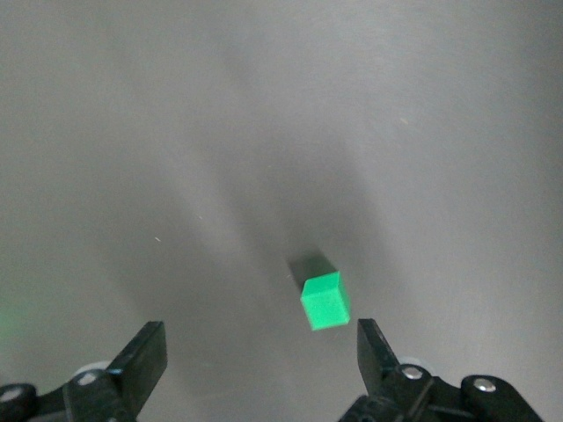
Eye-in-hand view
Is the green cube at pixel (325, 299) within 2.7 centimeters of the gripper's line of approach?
No
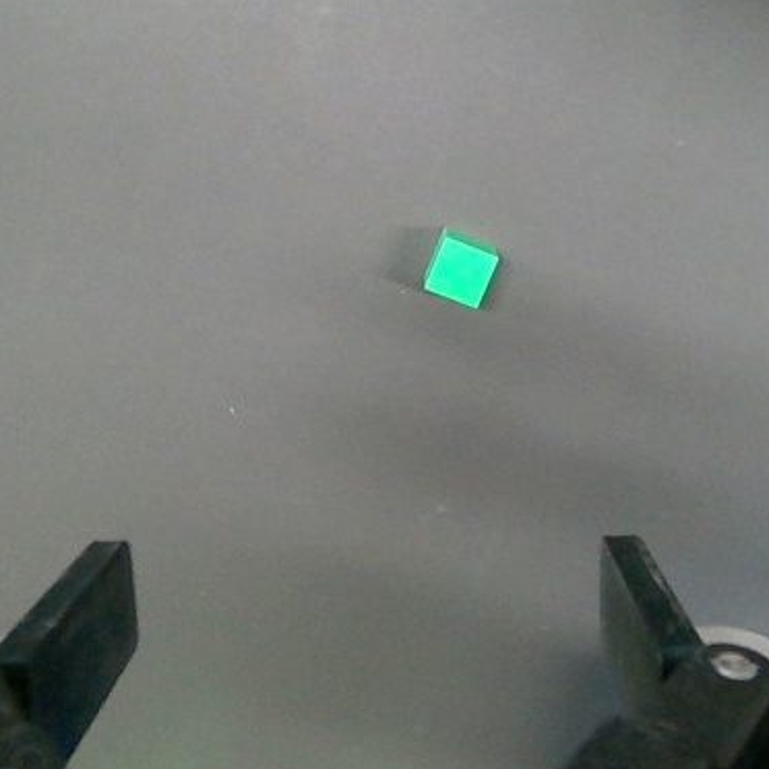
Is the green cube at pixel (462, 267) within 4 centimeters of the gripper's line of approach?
No
